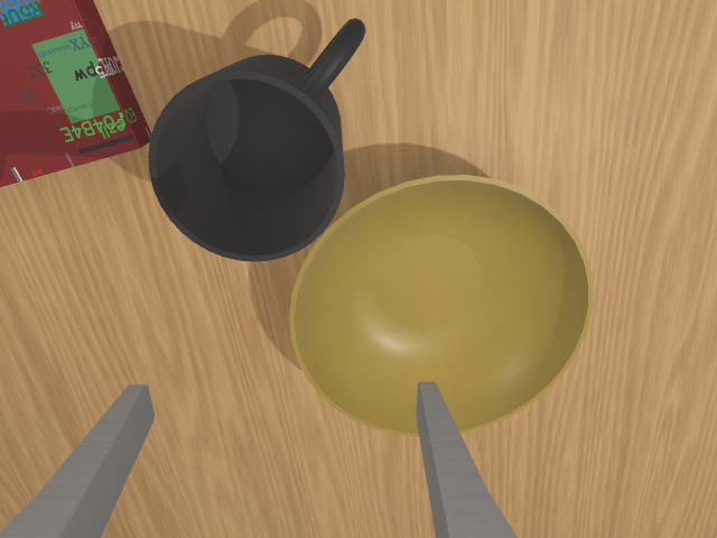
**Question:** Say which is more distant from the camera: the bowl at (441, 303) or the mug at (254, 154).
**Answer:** Comparing the bowl at (441, 303) with the mug at (254, 154), the object at greater depth is the bowl.

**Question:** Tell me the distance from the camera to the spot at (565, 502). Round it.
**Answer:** From where the picture was taken, the spot at (565, 502) is about 47cm away.

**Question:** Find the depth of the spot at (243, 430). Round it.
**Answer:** The estimated depth of the spot at (243, 430) from the camera is 42cm.

